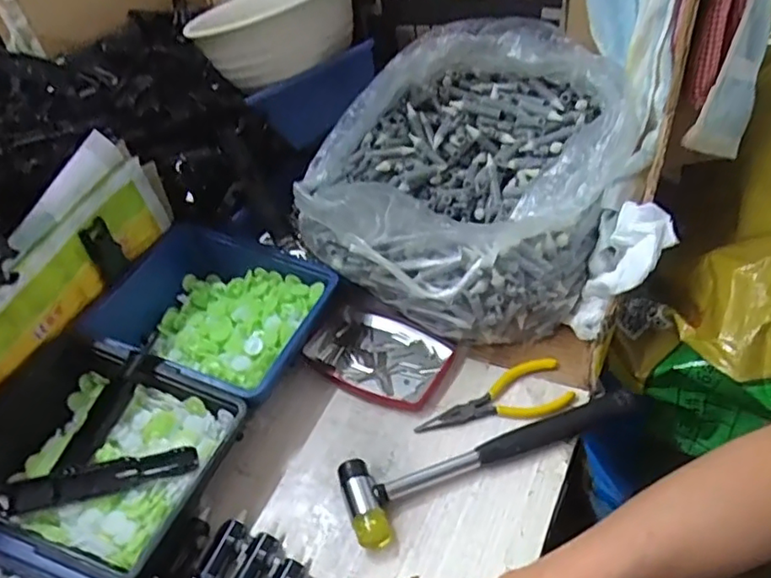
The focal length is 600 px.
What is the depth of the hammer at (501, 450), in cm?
45.8
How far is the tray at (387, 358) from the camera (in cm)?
52.9
